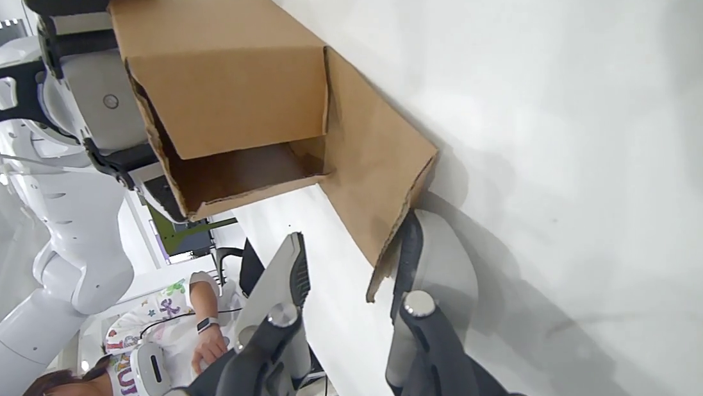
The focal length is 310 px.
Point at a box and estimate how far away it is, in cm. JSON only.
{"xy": [253, 111], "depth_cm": 13.0}
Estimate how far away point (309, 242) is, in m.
0.26
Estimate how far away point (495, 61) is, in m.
0.07
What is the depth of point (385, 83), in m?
0.11
